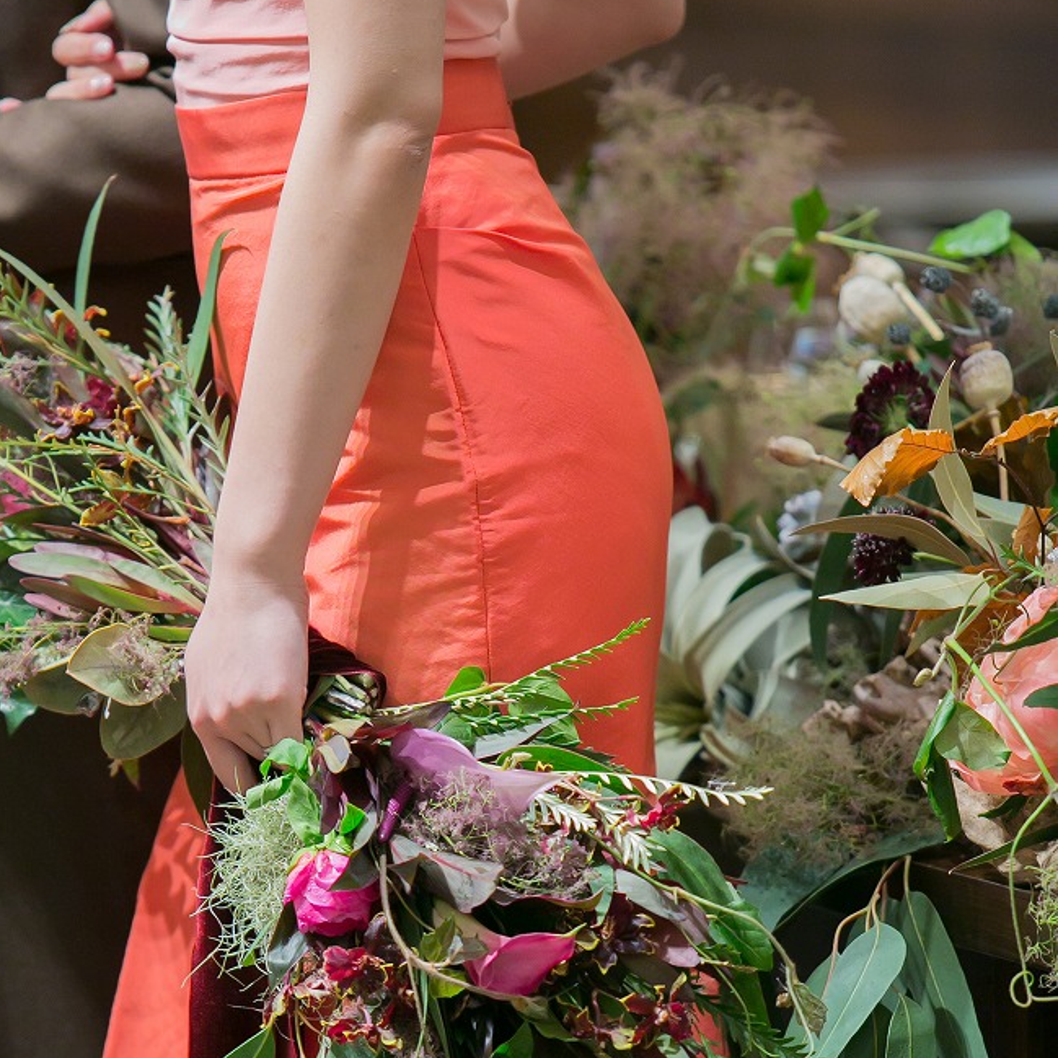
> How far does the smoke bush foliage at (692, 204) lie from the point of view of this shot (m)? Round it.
2.5 meters.
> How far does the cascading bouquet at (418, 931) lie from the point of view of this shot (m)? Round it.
1.7 meters.
